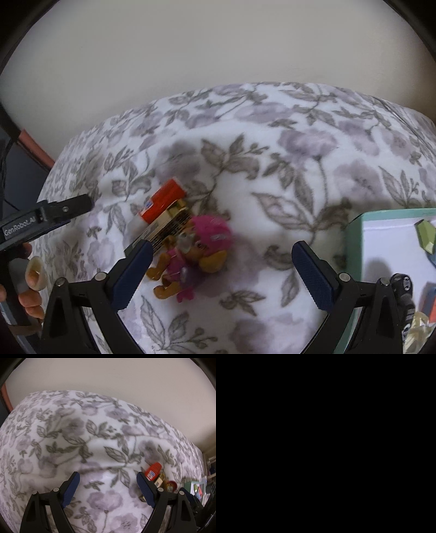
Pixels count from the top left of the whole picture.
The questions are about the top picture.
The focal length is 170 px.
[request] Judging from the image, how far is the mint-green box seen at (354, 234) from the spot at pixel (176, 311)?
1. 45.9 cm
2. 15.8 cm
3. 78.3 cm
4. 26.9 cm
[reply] 2.
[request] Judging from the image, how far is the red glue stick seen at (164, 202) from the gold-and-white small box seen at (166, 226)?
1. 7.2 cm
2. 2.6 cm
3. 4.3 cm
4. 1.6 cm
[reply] 2.
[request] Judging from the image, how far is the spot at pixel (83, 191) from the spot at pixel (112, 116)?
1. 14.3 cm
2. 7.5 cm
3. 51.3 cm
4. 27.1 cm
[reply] 4.
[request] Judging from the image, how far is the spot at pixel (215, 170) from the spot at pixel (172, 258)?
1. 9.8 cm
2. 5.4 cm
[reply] 1.
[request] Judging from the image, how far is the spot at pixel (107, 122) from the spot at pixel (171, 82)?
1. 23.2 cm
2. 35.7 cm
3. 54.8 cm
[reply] 1.
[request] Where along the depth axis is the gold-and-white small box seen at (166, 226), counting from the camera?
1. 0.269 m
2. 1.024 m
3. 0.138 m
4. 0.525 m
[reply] 3.
